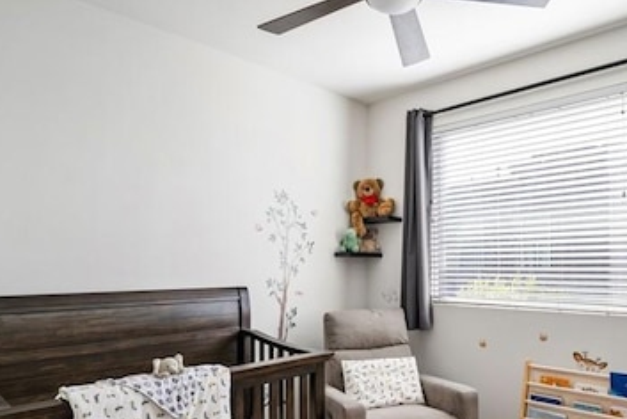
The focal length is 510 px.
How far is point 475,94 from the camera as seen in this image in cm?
343

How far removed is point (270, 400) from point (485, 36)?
2278 millimetres

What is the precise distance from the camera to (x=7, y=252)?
2532 mm

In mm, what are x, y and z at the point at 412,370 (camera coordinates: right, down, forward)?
(626, 1005, 3051)

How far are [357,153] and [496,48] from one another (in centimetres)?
138

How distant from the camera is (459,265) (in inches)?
136

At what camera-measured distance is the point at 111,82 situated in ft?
9.54

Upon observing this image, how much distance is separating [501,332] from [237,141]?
6.81ft

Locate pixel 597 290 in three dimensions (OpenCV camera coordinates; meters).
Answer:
(1.62, 0.46, 2.68)

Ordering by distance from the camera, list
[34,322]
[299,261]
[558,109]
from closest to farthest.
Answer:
[34,322], [558,109], [299,261]

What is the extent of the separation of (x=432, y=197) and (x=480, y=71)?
91 cm

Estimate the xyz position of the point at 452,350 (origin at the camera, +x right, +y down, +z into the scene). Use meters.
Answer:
(0.97, 0.98, 3.37)

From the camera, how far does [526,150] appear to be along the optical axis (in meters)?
3.12

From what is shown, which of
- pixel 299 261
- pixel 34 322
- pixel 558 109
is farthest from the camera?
pixel 299 261

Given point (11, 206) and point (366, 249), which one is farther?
point (366, 249)

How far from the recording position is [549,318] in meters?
2.86

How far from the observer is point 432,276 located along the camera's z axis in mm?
3594

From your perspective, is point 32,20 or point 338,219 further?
point 338,219

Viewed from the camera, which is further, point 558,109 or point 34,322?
point 558,109

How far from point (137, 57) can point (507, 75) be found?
218 cm

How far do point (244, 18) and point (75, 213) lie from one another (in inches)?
52.0

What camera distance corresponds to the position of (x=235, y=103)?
3.38 meters

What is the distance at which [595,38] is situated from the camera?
2822 millimetres
